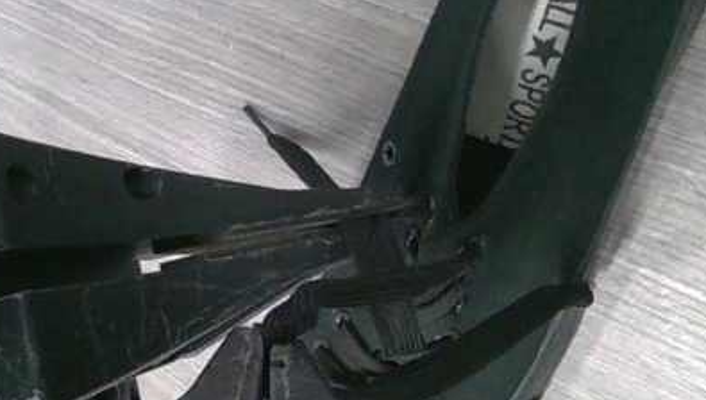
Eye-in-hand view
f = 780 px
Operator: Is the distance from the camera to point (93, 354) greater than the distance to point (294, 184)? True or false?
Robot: false
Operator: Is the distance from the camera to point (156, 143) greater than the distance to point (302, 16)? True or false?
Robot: true
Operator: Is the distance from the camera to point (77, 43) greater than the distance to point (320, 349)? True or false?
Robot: true
